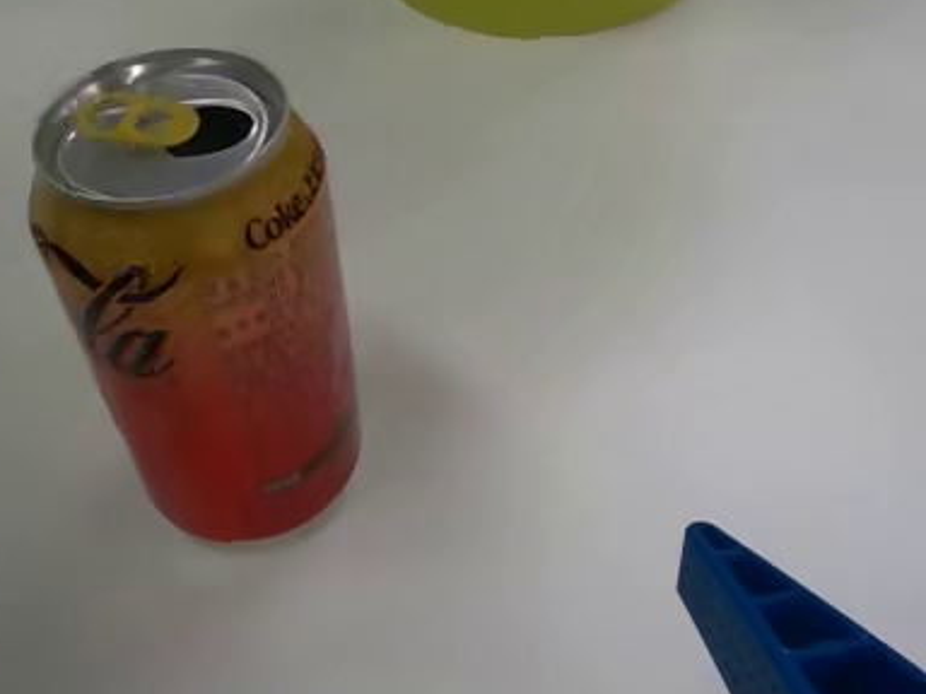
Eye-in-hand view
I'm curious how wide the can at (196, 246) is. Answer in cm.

6

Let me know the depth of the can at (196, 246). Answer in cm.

19

